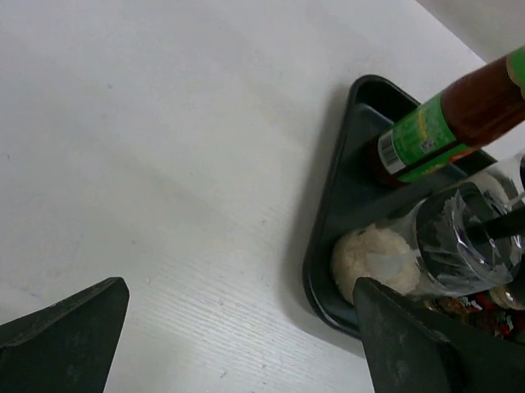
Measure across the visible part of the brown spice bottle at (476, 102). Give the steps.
True size ≈ 4.9 cm
Edges: (463, 77), (497, 138)
Size in pixels = √((497 − 463)² + (138 − 77)²) = 70 px
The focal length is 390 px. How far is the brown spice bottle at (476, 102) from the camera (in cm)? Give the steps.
Distance from the camera = focal length × true size / size in pixels = 390 × 4.9 / 70 = 27.3 cm
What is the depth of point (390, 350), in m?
0.113
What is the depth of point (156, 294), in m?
0.240
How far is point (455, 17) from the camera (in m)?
0.489
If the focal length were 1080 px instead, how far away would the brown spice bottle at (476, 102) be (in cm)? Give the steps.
Distance from the camera = focal length × true size / size in pixels = 1080 × 4.9 / 70 = 75.6 cm
